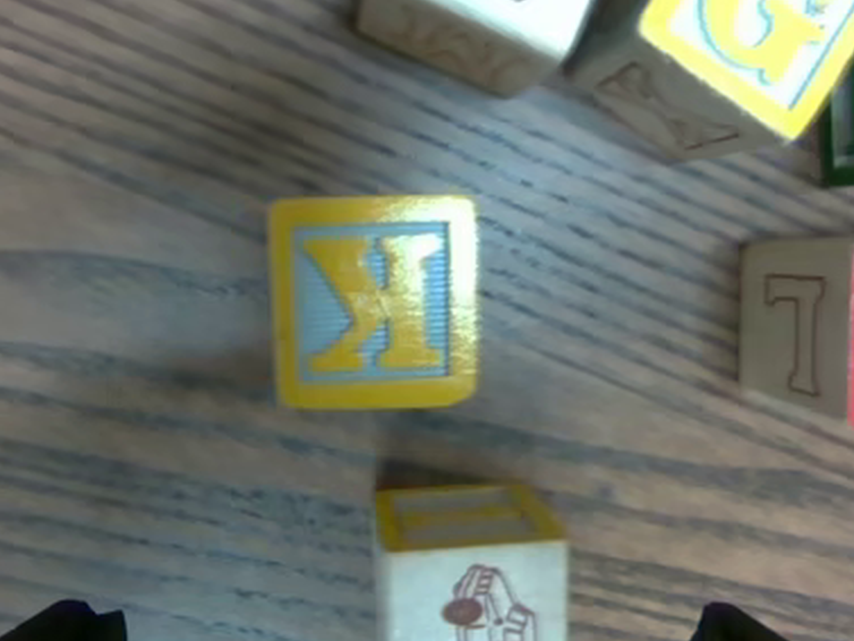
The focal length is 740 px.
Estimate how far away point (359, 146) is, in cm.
13.0
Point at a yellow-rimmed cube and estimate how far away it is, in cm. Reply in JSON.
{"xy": [372, 257], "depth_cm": 10.3}
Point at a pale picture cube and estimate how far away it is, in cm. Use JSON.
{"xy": [483, 26], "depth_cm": 10.1}
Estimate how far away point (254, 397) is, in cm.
13.7
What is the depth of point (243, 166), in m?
0.13
